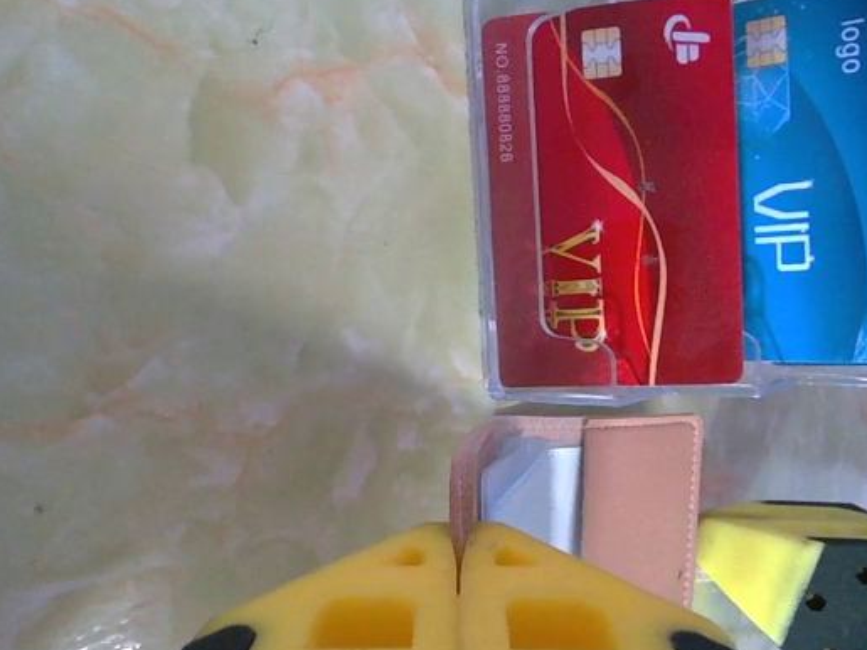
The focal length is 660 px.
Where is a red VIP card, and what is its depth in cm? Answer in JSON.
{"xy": [617, 265], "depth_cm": 14.9}
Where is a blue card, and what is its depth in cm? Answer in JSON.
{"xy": [815, 49], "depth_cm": 14.9}
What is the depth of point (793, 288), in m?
0.155
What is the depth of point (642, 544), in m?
0.180
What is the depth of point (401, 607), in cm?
6.8
